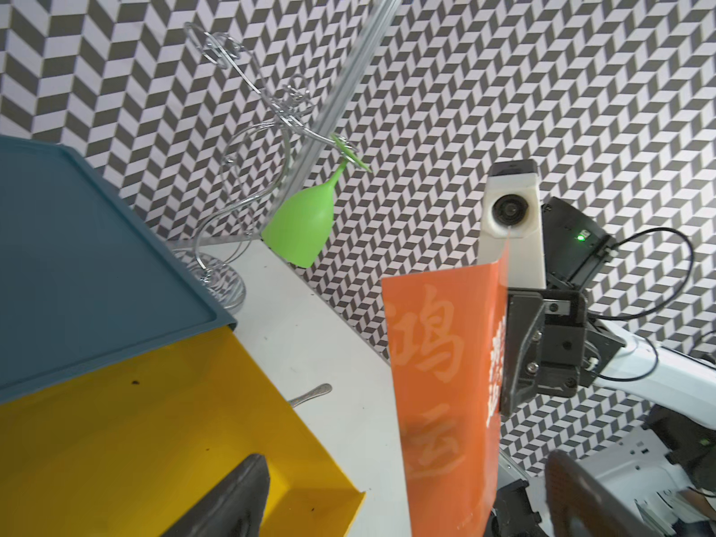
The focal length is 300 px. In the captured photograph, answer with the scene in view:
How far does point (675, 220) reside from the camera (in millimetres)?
514

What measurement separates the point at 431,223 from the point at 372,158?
0.686 ft

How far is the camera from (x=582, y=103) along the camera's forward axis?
0.55 meters

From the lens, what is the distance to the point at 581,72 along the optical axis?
541 mm

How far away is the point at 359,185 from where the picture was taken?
0.77m

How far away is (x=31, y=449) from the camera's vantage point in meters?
0.20

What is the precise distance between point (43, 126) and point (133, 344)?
1.175 ft

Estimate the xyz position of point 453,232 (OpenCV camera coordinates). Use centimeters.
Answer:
(22.9, -7.7, 69.2)

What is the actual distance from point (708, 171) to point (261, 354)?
84.5 cm

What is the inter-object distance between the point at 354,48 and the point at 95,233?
2.209ft

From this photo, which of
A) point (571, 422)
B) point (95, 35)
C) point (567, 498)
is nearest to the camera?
point (567, 498)

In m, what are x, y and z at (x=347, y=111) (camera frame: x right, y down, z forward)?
(-0.020, -0.357, 0.753)

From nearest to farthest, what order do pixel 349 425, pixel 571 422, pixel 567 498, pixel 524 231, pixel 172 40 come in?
pixel 567 498 < pixel 524 231 < pixel 172 40 < pixel 349 425 < pixel 571 422

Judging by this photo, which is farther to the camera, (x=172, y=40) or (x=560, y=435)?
(x=560, y=435)

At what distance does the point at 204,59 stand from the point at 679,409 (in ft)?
2.47

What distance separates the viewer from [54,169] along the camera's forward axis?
269 mm

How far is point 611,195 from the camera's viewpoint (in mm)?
551

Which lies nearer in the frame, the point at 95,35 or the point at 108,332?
the point at 108,332

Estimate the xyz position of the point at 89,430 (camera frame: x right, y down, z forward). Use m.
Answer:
(-0.187, 0.107, 0.223)

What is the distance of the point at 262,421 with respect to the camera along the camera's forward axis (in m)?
0.27

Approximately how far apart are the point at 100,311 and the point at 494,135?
0.68m

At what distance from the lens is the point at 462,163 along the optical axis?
65.9cm

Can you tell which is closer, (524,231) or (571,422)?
(524,231)
